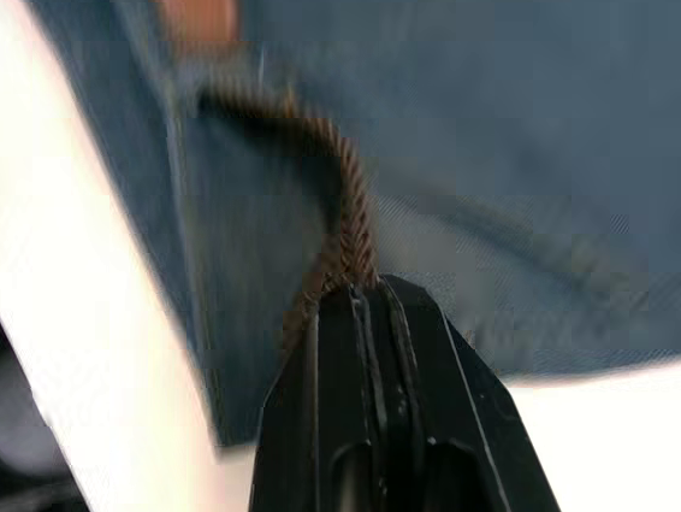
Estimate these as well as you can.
what depth is the braided belt at (348, 222) at
Give it in centimeters. Roughly is fine. Digits only. -> 11
what depth is pixel (462, 176) at
Give it in centimeters. Roughly is fine. Digits only. -> 13
what depth is pixel (556, 199) at
Give it in centimeters. Roughly is fine. Digits only. -> 13
